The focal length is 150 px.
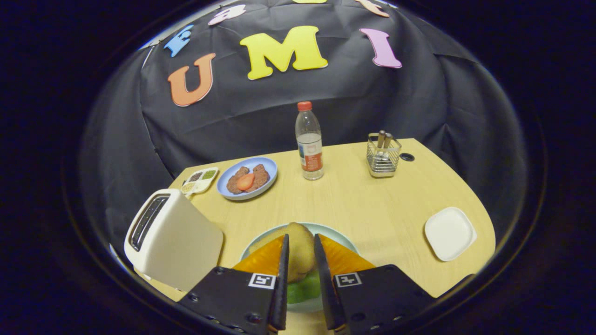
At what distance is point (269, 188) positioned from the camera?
1.371 feet

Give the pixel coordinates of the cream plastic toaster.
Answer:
[174,239]

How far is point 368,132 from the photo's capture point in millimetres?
680

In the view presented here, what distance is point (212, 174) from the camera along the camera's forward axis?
1.643ft

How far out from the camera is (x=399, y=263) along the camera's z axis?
0.542 ft

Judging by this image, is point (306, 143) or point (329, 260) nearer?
point (329, 260)

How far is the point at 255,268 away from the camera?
77 millimetres

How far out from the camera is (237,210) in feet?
1.153

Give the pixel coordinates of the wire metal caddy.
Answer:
(382, 156)

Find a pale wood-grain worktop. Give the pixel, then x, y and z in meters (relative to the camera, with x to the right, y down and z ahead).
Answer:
(354, 204), at (0.118, 0.091, 0.320)

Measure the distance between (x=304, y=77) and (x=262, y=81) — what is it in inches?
7.31

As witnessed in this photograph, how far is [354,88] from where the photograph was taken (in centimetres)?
54.8

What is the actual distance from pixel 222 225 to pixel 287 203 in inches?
7.05

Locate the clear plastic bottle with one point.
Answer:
(309, 142)

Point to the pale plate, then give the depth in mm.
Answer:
[342,239], 233 mm

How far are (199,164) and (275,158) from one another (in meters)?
0.501

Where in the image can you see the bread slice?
(301, 248)

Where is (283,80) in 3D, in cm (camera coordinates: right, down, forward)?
(-8.1, -45.0, 53.8)

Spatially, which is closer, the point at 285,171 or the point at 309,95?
the point at 285,171

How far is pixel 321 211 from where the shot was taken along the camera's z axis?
0.320 metres

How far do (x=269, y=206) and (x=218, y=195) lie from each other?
19.7 centimetres

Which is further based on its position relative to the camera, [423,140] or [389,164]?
[423,140]

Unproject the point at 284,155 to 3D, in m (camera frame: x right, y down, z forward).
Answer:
(-0.070, -0.066, 0.587)
